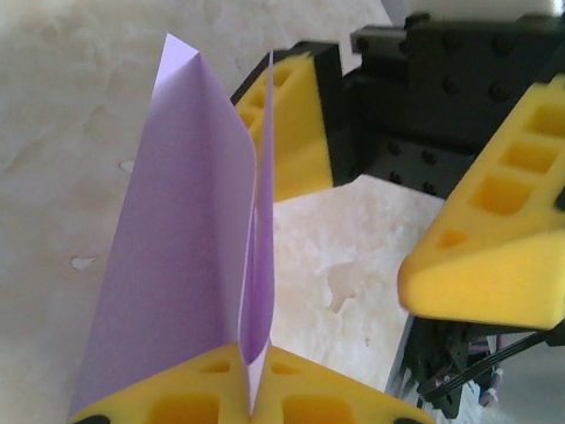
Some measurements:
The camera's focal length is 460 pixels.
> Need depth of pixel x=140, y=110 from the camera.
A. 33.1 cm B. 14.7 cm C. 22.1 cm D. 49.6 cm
C. 22.1 cm
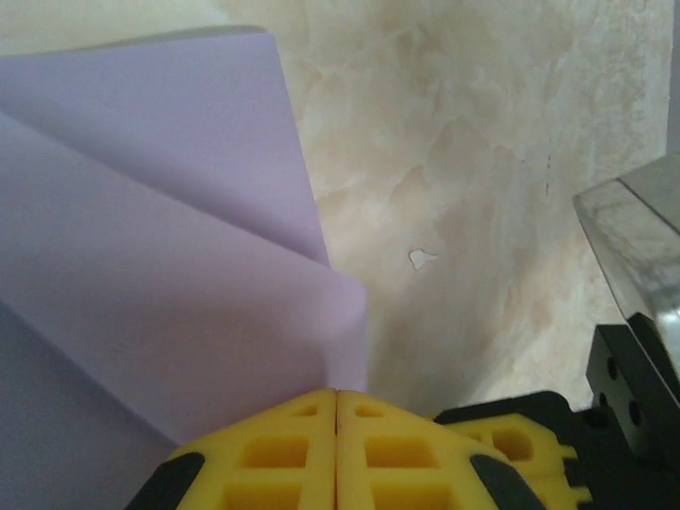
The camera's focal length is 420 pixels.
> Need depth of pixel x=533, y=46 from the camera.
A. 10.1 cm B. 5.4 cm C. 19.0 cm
C. 19.0 cm
